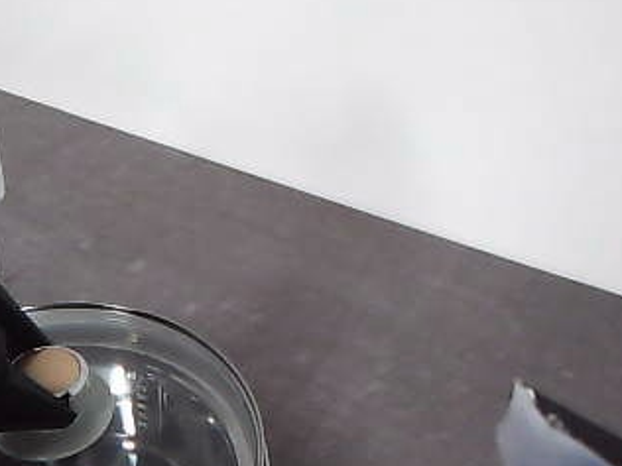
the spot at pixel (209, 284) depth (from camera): 83.0 cm
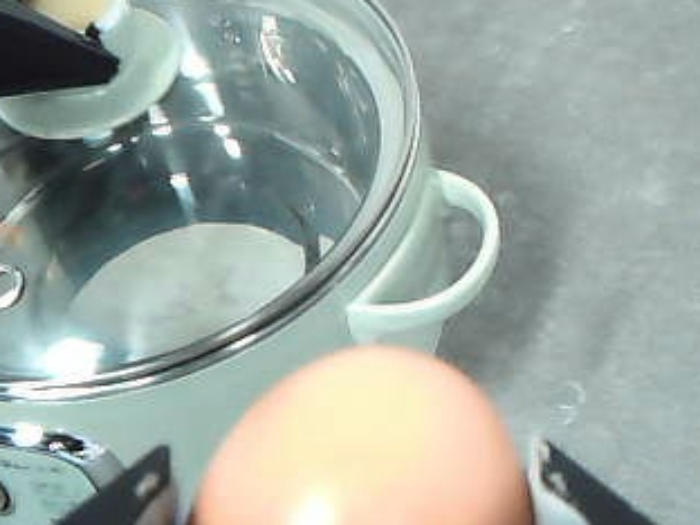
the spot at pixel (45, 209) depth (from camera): 49.8 cm
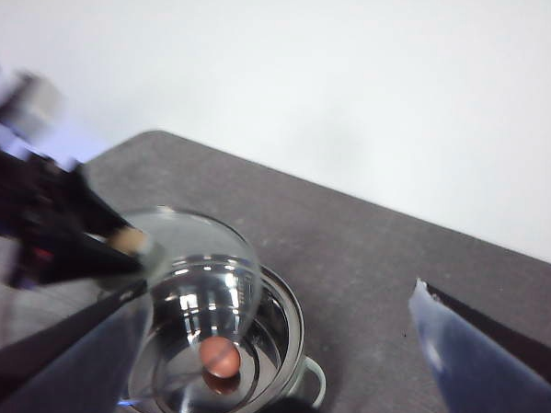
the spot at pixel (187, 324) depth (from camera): 57.4 cm
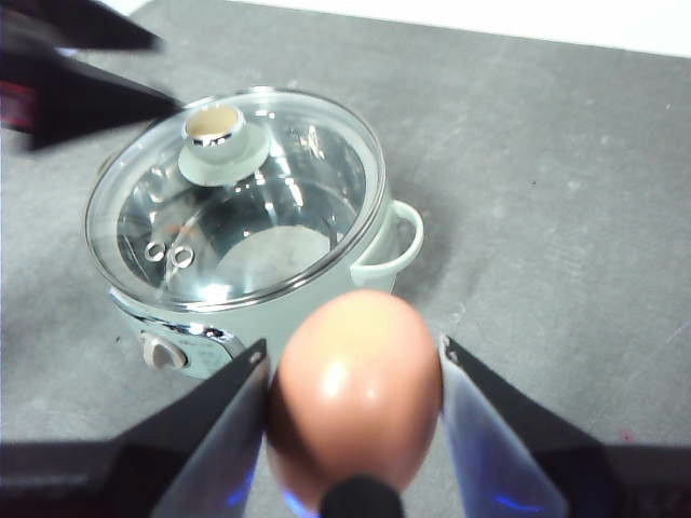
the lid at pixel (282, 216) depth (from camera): 51.5 cm
